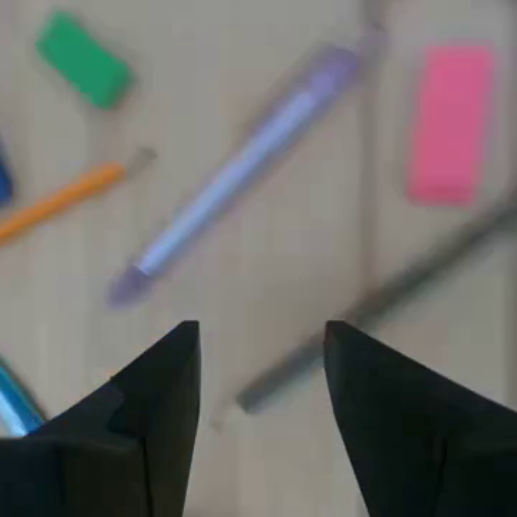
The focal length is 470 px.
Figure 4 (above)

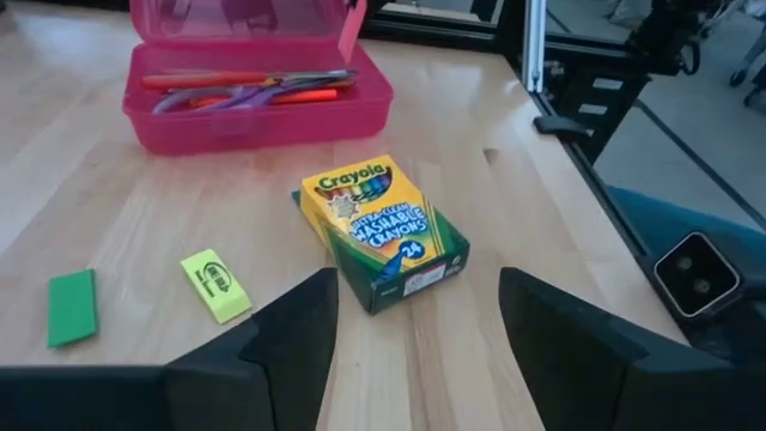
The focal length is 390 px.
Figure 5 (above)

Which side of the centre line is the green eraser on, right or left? left
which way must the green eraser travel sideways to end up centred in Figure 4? right
